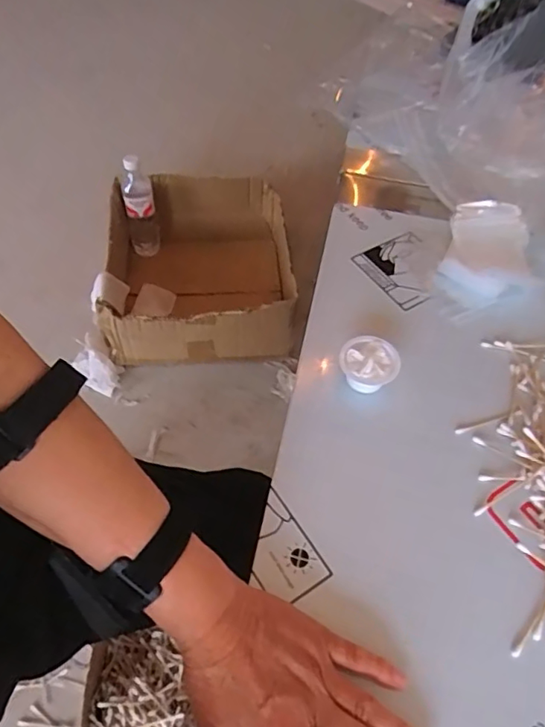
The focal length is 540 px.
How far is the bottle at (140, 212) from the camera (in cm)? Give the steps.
Opposite edges: (129, 155), (149, 256)
Physical size ≈ 22.5 cm
Size in pixels = √((149 − 129)² + (256 − 155)²) = 103 px
Depth = focal length × physical size ÷ size in pixels = 540 × 22.5 ÷ 103 = 118.0 cm
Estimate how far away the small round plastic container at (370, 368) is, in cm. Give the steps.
Opposite edges: (339, 363), (401, 363)
Physical size ≈ 5.7 cm
Size in pixels = 401 − 339 = 62 px
Depth = focal length × physical size ÷ size in pixels = 540 × 5.7 ÷ 62 = 49.6 cm
